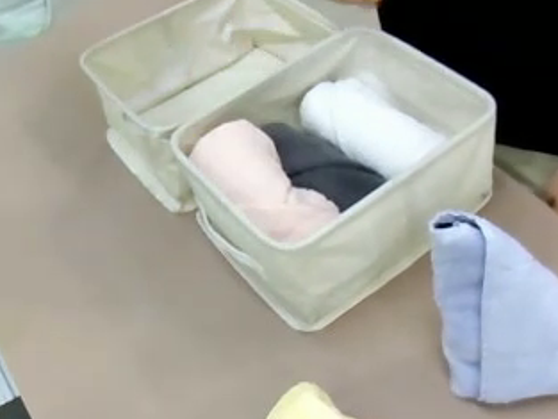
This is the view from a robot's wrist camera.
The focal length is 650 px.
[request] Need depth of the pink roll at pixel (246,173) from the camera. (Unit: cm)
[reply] 64.8 cm.
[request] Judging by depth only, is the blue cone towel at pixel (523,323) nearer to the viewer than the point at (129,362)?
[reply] Yes.
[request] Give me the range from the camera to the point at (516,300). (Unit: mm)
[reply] 498 mm.
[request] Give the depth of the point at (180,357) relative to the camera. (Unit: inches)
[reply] 25.6 in.
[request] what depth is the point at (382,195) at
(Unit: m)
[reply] 0.570 m.
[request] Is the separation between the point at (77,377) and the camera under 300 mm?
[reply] No.
